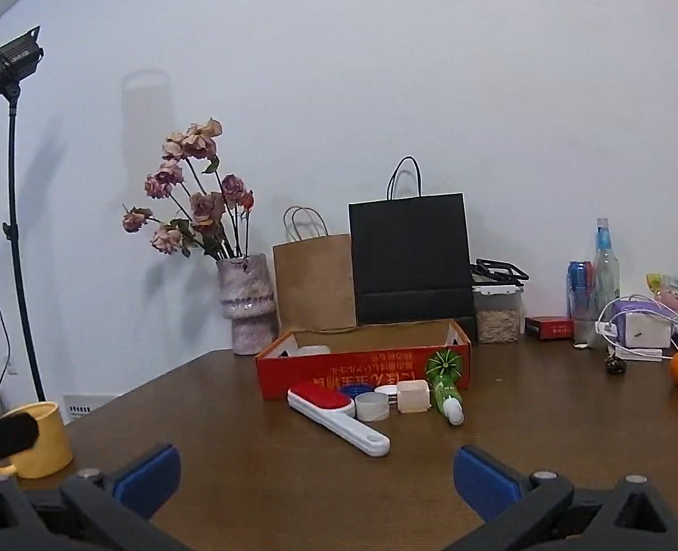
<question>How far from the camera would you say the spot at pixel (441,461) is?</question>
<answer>Around 384 millimetres.</answer>
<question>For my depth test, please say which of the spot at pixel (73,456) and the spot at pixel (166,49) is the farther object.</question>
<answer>The spot at pixel (166,49).</answer>
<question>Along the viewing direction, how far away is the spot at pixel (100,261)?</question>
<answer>Around 1228 millimetres.</answer>
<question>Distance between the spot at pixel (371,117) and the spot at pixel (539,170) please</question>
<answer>Around 417 millimetres.</answer>
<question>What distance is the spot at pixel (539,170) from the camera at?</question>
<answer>Around 898 millimetres.</answer>
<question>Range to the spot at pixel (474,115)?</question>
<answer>Around 926 millimetres.</answer>
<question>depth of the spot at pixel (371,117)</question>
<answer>Around 987 millimetres.</answer>
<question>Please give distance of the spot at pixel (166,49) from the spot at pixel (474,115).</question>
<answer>Around 927 millimetres.</answer>
